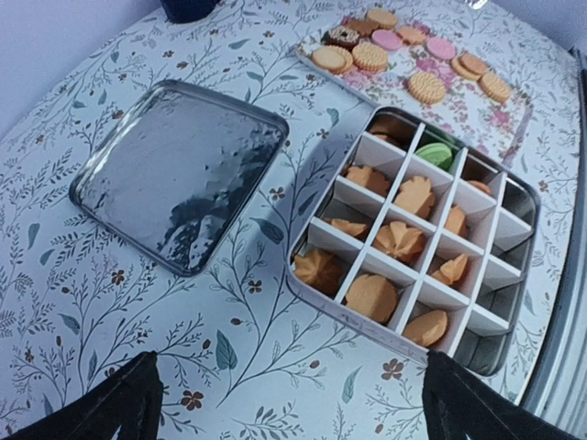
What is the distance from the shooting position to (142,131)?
0.313 meters

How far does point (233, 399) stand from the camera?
21.5 centimetres

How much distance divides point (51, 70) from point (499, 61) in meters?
0.709

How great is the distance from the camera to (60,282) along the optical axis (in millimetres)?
246

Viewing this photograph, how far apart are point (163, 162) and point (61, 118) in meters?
0.200

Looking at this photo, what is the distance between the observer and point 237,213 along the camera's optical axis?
0.275 meters

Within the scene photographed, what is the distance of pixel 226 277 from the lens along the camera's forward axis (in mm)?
254

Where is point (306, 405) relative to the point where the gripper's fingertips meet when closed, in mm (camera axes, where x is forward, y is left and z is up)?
(119, -12, -96)

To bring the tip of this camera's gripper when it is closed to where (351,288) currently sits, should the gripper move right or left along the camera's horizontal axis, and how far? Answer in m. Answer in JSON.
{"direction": "right", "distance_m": 0.046}

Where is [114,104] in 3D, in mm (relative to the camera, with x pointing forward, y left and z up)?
(335, 223, 141)

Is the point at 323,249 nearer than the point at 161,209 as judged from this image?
Yes

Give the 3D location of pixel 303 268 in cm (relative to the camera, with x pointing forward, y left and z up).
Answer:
(24.1, -0.9, -4.1)

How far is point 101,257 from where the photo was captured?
0.258 metres

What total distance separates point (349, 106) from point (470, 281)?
0.729ft

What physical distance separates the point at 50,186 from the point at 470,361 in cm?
46.7

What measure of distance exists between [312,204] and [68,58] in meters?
0.446

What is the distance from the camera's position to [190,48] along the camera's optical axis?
1.233 feet

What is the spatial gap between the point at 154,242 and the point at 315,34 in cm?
32.1

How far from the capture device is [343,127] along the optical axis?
0.317m

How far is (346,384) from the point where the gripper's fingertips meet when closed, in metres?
0.156

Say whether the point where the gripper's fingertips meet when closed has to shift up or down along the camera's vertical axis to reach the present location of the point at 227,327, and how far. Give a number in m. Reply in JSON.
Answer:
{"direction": "down", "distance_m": 0.038}

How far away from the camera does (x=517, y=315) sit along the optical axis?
0.186 m

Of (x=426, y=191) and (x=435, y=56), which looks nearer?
(x=426, y=191)

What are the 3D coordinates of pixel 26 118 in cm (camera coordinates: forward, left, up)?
(33.5, 39.5, 14.5)
